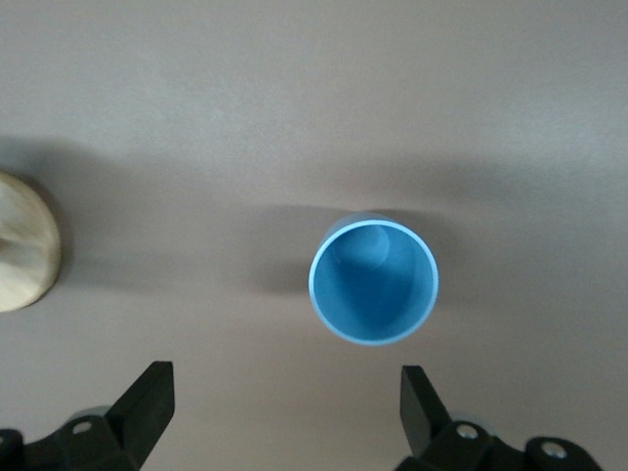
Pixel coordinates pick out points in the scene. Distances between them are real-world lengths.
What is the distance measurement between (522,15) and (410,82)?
9.4 centimetres

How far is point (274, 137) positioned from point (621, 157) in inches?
10.99

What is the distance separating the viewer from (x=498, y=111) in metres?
0.31

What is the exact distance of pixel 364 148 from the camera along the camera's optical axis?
1.058 ft

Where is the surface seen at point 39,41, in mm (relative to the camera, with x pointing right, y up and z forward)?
(-219, 155, 314)

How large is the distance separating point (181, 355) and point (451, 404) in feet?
0.84

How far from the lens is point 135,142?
32.8 cm

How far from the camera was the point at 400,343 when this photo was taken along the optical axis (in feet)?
1.18

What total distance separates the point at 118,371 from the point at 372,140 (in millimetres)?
316

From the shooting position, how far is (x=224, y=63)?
31.2cm

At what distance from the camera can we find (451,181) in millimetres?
325

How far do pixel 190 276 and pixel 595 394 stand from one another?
1.263ft

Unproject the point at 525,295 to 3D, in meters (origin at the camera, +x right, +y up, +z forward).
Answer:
(0.184, -0.052, 0.344)

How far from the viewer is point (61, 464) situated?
3.66 inches

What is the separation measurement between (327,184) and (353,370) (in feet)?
0.56

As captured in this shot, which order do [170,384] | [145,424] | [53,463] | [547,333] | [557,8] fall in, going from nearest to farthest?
[53,463] → [145,424] → [170,384] → [557,8] → [547,333]

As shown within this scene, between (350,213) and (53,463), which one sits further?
(350,213)

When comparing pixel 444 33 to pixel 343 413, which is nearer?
pixel 444 33

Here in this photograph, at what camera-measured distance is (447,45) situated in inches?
11.95

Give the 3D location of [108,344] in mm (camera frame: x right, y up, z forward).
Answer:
(-194, -103, 369)

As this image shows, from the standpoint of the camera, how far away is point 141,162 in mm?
331

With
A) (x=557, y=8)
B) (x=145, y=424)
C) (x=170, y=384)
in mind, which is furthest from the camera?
(x=557, y=8)

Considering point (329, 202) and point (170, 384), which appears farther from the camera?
point (329, 202)
